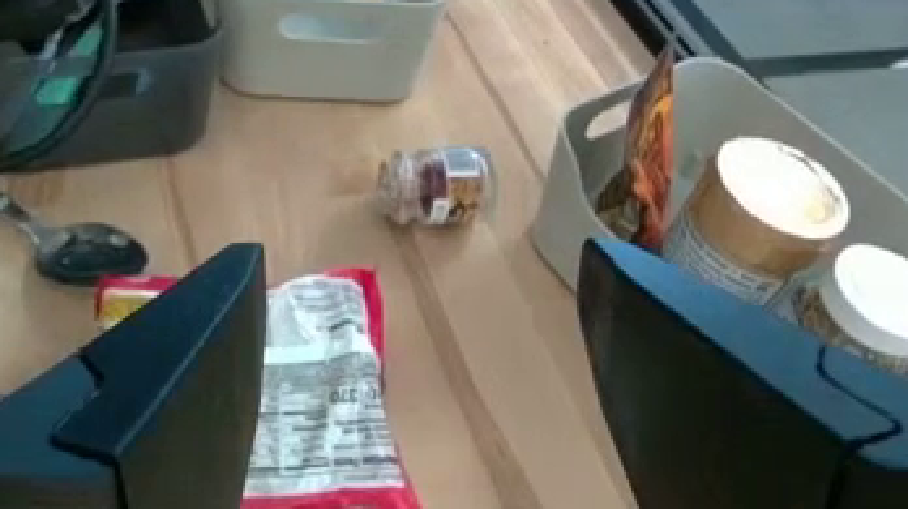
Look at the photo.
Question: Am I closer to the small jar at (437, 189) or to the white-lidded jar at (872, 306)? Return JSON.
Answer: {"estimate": "white-lidded jar"}

